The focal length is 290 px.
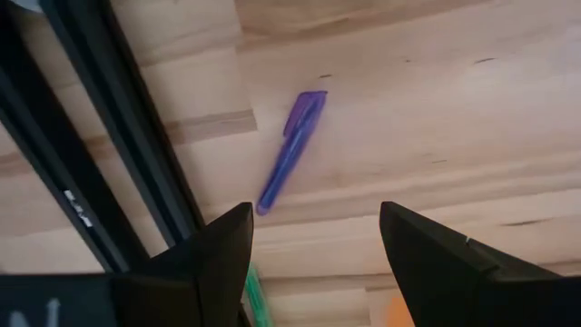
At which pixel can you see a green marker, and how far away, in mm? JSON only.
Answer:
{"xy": [257, 295], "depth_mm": 222}

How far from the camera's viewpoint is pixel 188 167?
182mm

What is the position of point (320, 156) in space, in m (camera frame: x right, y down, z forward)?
(0.016, -0.005, 0.173)

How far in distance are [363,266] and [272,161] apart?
10.4cm

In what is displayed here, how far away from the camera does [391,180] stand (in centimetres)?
17.8

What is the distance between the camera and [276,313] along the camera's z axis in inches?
9.52

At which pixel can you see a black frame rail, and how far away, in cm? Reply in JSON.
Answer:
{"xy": [118, 136], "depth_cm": 15.4}

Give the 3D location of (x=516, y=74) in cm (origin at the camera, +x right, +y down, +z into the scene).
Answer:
(11.2, -4.6, 14.6)

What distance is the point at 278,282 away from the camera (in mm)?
225

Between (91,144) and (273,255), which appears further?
(273,255)

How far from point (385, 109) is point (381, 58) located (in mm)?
27

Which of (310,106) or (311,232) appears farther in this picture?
(311,232)

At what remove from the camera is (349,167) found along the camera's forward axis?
0.18 metres

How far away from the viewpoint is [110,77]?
144mm

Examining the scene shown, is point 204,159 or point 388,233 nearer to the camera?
point 388,233

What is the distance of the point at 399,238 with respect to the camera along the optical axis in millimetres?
91

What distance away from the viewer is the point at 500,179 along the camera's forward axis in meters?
0.17

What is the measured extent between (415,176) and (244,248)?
0.12 m

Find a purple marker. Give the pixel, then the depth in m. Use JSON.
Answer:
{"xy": [293, 149], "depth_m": 0.169}
